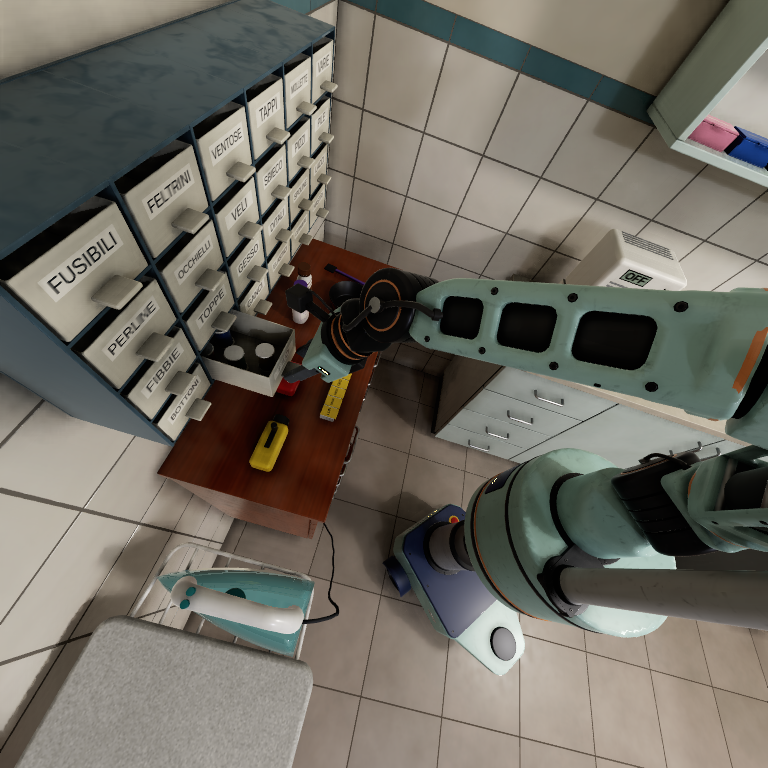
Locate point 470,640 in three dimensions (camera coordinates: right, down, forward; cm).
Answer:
(32.3, 95.8, 116.3)

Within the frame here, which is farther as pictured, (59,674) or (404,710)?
(404,710)

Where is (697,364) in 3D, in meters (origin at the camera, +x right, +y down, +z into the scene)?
(0.170, -0.011, 0.168)

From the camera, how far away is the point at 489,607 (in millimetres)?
1230

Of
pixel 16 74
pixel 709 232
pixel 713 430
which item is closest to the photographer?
pixel 16 74

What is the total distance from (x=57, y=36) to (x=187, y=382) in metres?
0.332

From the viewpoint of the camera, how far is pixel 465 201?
43.80 inches

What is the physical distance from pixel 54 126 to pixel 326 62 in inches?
18.00

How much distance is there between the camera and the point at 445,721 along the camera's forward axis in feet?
3.982

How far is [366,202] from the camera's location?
1197mm

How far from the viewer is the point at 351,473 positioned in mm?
1601

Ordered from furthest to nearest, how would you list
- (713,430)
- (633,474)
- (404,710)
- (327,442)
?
(404,710), (713,430), (327,442), (633,474)

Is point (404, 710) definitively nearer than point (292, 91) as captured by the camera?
No

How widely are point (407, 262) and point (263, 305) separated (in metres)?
0.968

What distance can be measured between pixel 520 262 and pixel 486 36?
0.674 metres

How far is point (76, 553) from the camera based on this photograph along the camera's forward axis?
0.509 m

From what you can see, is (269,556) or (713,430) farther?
(269,556)

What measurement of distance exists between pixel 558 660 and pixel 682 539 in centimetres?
145.0

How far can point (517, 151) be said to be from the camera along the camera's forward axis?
0.960m

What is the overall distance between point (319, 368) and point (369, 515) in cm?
130.9

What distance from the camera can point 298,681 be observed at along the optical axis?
53.7cm

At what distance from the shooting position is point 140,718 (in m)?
0.479

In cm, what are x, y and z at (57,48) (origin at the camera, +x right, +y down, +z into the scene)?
(-29.9, -30.7, 28.5)
